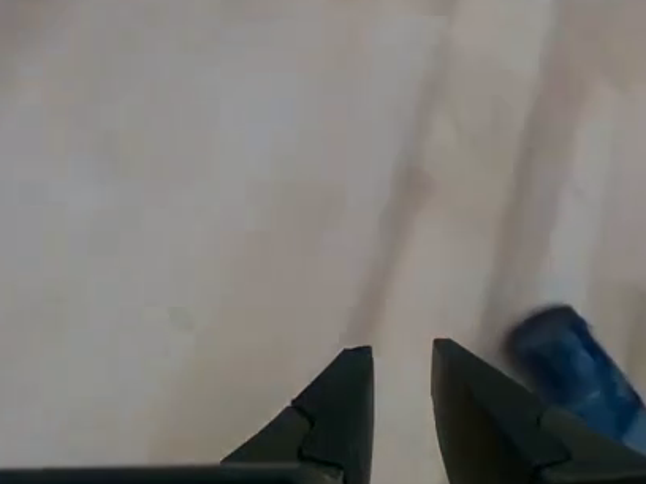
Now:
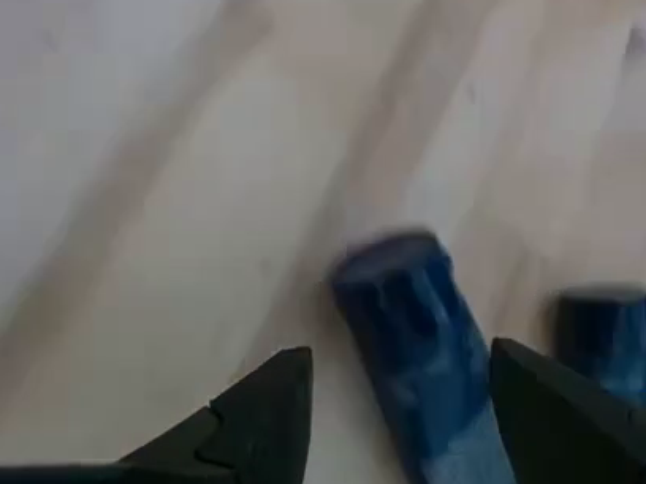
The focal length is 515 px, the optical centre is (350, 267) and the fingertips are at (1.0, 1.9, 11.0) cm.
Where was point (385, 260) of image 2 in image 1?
[537, 330]
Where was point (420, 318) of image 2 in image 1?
[573, 370]
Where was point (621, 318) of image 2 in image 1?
out of view
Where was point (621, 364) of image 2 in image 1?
out of view
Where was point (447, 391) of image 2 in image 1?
[604, 414]
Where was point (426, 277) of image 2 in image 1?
[572, 335]
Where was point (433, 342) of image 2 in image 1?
[585, 384]
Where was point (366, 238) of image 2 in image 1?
[521, 316]
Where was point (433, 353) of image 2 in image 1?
[586, 392]
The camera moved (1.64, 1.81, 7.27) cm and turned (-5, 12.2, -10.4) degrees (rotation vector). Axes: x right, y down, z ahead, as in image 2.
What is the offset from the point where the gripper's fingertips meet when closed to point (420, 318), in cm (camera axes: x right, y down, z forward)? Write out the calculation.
In image 1: (573, 370)
Lens distortion: small
With the camera's turn undone = (573, 370) rotated by (5, -12.2, 10.4) degrees = (434, 345)
Shift in y = 345 − 318 = 27 px
Pixels from centre = 345 − 267 = 78 px
Depth = (focal length × move down − pixels from centre × move ahead) ÷ shift = (515 × 1.81 − 78 × 7.27) ÷ 27 = (932.15 − 567.06) ÷ 27 = 365.09 ÷ 27 = 13.5 cm
Right of the camera = (x − centre x) × depth ÷ focal length = (420 − 350) × 13.5 ÷ 515 = 1.8 cm
Down from the camera = (y − centre y) × depth ÷ focal length = (318 − 267) × 13.5 ÷ 515 = 1.3 cm
From the fingertips = (right, down, depth) − fingertips = (1.8, 1.3, 13.5) − (1.0, 1.9, 11.0) = (0.8, -0.6, 2.5) cm
If I closed now, would that point be between the fingertips? no
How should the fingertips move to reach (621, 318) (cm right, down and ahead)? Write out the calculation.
In image 1: out of view, so can't triangulate
Depth by eye ≈ 15.8 cm
Right of the camera = (x − centre x) × depth ÷ focal length = (621 − 350) × 15.8 ÷ 515 = 8.3 cm
Down from the camera = (y − centre y) × depth ÷ focal length = (318 − 267) × 15.8 ÷ 515 = 1.6 cm
From the fingertips = (right, down, depth) − fingertips = (8.3, 1.6, 15.8) − (1.0, 1.9, 11.0) = (7.3, -0.3, 4.8) cm
If I closed now, would that point be between the fingertips? no
